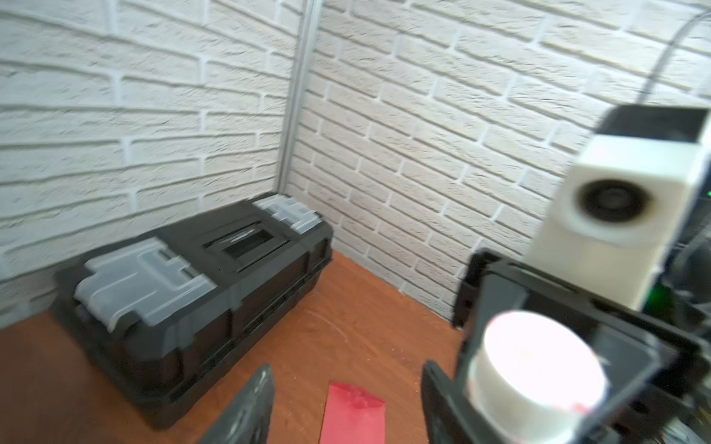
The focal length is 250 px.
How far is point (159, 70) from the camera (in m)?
0.410
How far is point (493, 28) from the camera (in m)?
0.492
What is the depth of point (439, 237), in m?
0.674
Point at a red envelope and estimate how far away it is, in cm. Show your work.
Position in the image: (354, 418)
Edge pixels: (324, 413), (384, 413)
Span in pixels = 384 - 324 = 60 px
True span ≈ 11.0 cm
Depth = focal length * true span / span in pixels = 250 * 11.0 / 60 = 45.8 cm
